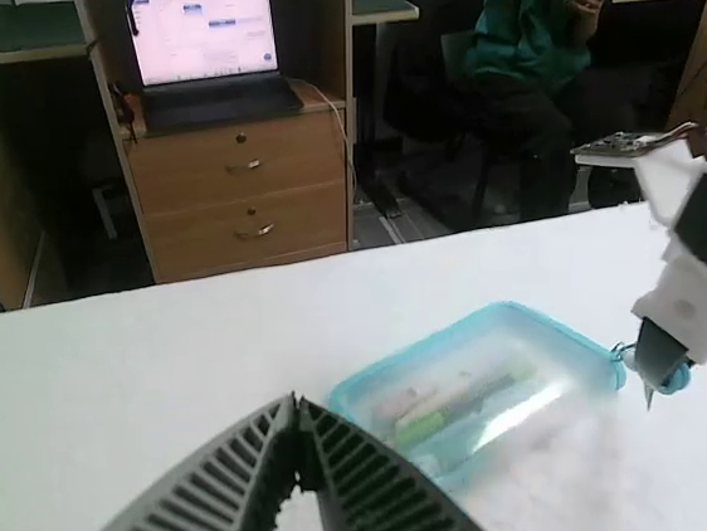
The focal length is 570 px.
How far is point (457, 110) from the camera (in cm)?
220.3
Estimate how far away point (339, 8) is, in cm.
135.6
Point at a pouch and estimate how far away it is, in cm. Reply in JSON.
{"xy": [469, 391], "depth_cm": 47.8}
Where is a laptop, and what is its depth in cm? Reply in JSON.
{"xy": [205, 45], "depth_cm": 148.1}
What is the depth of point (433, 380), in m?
0.491
